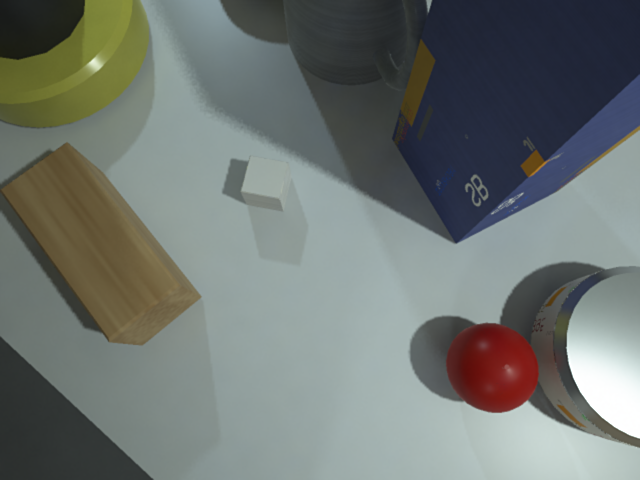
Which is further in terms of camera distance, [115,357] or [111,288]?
[115,357]

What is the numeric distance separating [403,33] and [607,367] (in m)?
0.202

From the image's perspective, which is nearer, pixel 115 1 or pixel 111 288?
pixel 111 288

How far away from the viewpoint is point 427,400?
24.8cm

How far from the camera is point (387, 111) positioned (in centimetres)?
29.1

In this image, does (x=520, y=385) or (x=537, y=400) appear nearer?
(x=520, y=385)

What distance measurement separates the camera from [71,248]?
22.7 cm

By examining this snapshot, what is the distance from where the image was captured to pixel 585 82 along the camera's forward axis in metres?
0.127

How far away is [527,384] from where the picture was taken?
0.212 m

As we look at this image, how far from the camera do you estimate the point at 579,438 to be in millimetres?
242

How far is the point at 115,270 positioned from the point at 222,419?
0.095m

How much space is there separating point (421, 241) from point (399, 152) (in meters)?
0.057

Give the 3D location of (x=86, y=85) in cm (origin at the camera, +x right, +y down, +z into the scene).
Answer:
(-13.4, -8.8, 26.8)

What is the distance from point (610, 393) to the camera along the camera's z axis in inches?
8.43

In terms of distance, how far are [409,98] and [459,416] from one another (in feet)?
0.546

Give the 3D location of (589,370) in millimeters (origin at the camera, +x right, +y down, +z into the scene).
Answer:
(125, 60, 217)

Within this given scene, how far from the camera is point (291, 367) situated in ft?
0.830
